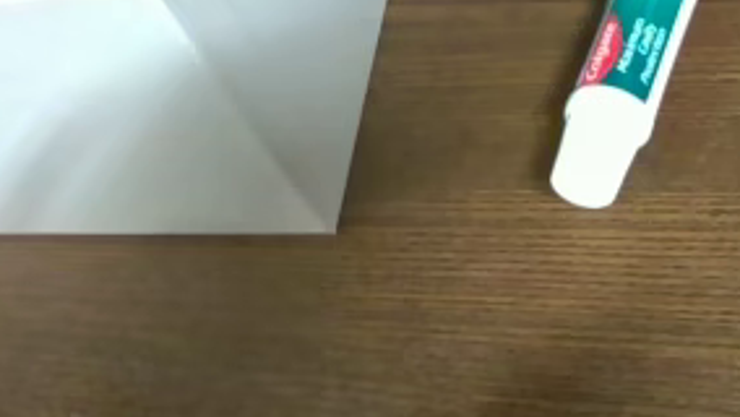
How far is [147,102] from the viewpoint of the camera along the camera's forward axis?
185 mm

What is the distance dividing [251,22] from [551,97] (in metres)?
0.085

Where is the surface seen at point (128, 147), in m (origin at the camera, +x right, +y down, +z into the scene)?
(-0.054, -0.014, 0.203)

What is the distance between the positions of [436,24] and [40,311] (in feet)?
0.457

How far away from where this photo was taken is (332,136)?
22.5 centimetres

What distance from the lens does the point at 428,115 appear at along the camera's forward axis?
23.7 cm

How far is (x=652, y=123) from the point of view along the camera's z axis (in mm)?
213

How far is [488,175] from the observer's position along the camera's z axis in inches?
8.71

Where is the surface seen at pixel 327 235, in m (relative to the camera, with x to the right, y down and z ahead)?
(-0.011, 0.007, 0.228)

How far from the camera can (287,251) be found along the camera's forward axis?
23.0cm

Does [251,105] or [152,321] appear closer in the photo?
[251,105]

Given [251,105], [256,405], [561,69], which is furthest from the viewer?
[561,69]

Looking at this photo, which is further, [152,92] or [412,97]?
[412,97]

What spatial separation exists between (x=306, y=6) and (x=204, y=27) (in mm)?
47

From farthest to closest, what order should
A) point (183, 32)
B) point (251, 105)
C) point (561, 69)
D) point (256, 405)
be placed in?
point (561, 69), point (256, 405), point (251, 105), point (183, 32)

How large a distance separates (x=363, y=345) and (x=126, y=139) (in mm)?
73

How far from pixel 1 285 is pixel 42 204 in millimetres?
33

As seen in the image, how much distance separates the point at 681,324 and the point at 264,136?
102 millimetres

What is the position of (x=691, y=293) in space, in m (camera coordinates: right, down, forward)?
(0.074, 0.019, 0.187)

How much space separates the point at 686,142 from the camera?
20.7cm

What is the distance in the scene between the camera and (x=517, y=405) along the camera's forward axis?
0.187m

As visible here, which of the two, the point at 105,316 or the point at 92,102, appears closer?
the point at 92,102

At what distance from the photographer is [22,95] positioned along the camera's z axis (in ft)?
0.623
